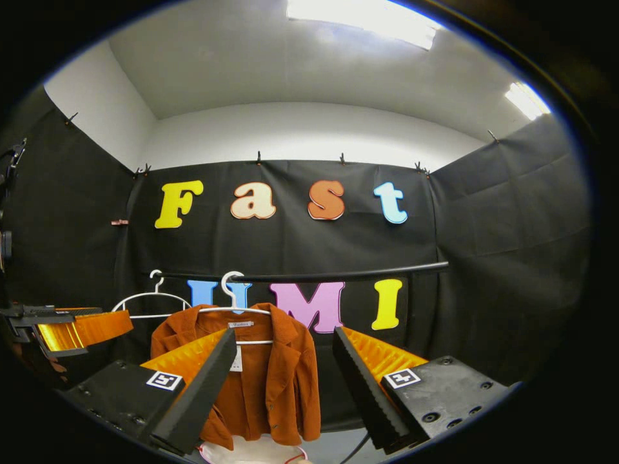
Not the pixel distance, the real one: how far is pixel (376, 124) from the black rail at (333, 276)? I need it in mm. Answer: 2208
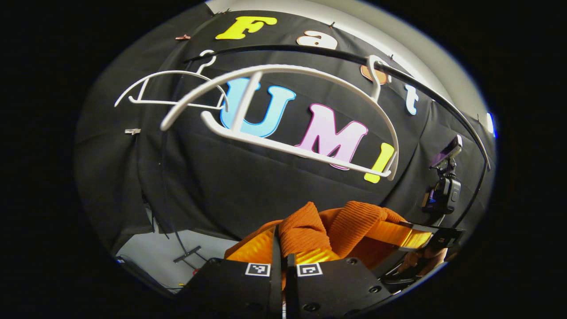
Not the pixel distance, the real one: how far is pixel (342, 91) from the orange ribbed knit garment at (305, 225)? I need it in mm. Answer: 715
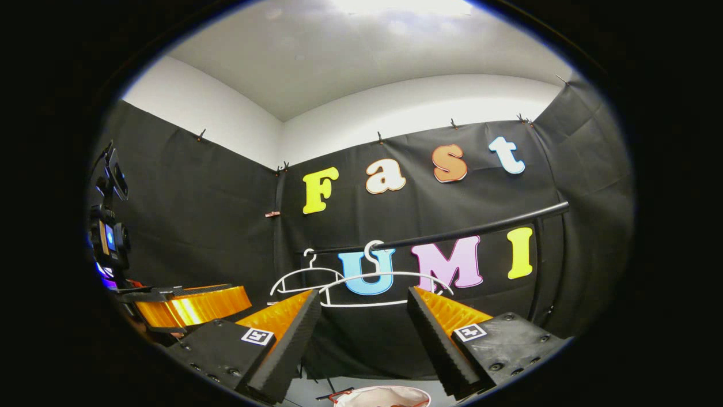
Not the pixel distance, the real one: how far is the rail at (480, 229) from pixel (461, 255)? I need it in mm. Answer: 559
